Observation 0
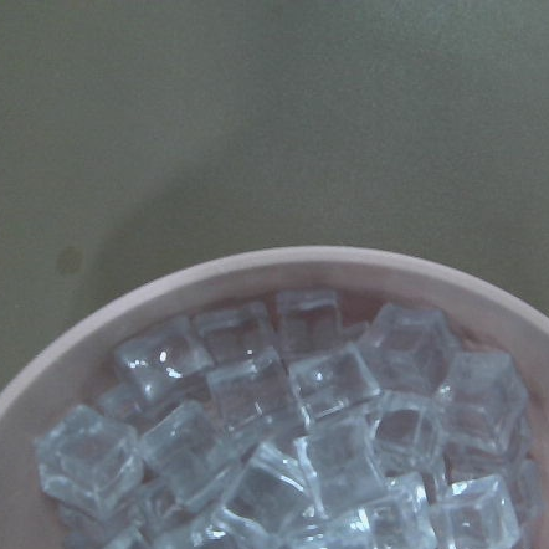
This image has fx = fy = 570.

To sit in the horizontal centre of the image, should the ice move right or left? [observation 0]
Right.
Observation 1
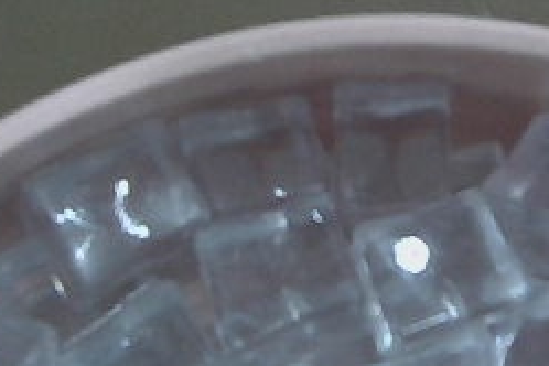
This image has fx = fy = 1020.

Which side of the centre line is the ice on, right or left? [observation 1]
Right.
